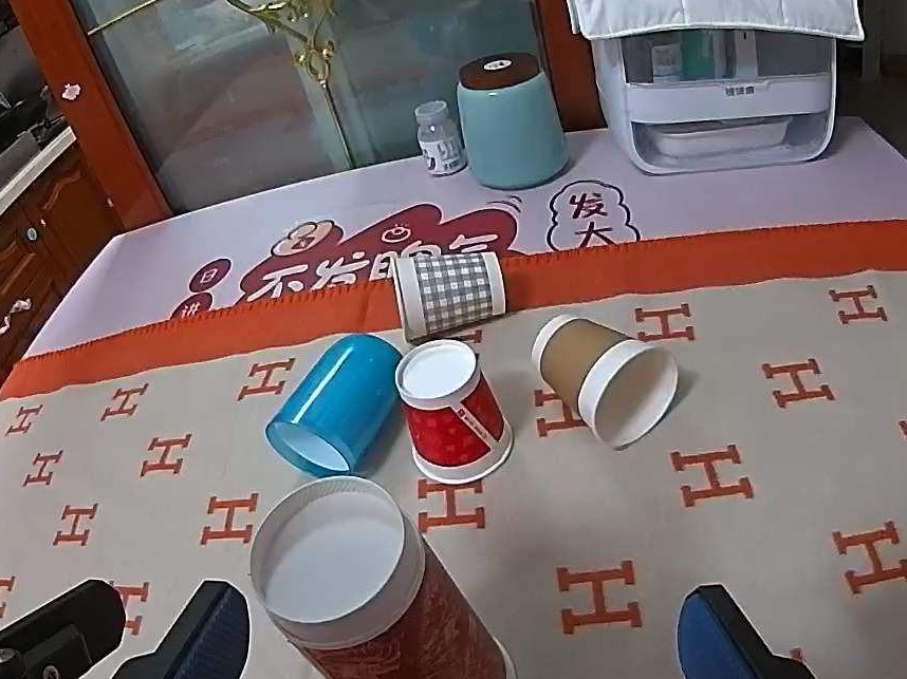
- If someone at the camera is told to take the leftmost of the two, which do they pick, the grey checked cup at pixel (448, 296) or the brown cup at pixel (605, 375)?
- the grey checked cup
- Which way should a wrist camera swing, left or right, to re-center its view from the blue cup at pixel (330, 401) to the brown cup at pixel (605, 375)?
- right
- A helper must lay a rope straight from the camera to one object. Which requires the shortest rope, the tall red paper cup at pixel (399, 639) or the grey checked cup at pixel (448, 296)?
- the tall red paper cup
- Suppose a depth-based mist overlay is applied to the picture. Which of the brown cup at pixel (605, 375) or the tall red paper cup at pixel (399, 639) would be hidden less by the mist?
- the tall red paper cup
